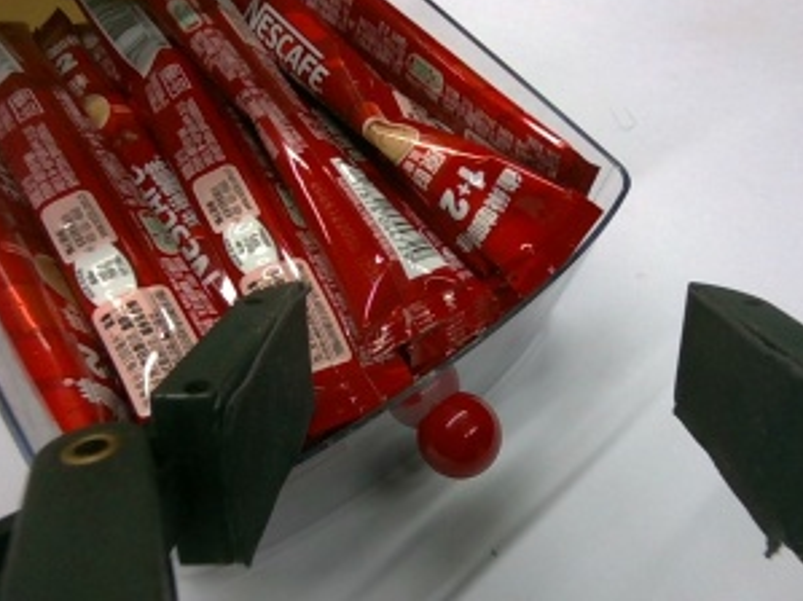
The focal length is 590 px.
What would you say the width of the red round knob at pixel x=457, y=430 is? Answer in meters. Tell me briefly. The width across the red round knob at pixel x=457, y=430 works out to 0.018 m.
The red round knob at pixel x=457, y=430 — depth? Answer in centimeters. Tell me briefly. The red round knob at pixel x=457, y=430 has a depth from the camera of 12.1 cm.
